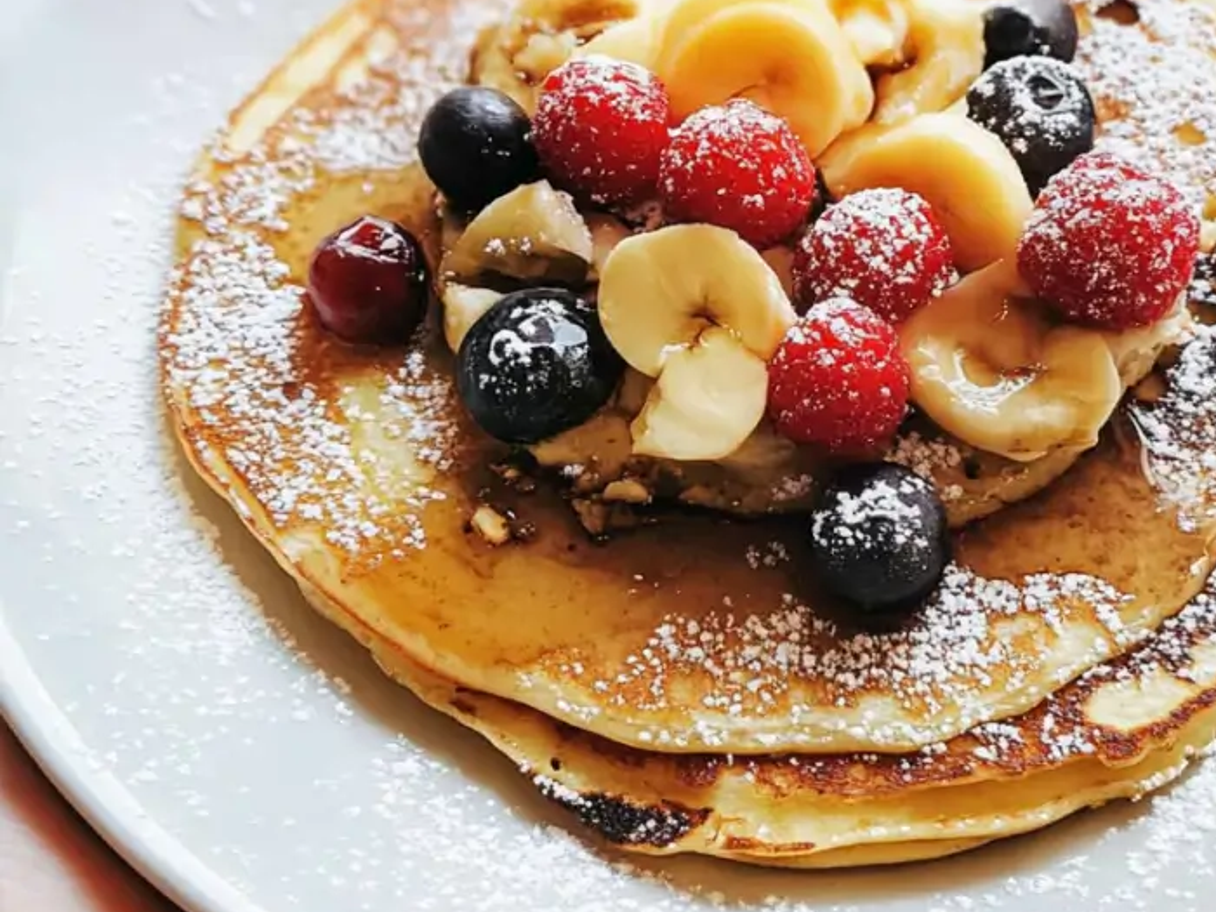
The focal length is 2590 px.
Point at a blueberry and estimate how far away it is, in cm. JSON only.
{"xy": [535, 365], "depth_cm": 31.0}
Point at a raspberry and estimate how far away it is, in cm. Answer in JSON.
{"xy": [1110, 244], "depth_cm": 30.9}
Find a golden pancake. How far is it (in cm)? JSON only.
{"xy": [742, 588], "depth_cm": 31.5}
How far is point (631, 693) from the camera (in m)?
0.306
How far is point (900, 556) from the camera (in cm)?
30.2
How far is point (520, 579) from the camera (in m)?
0.316
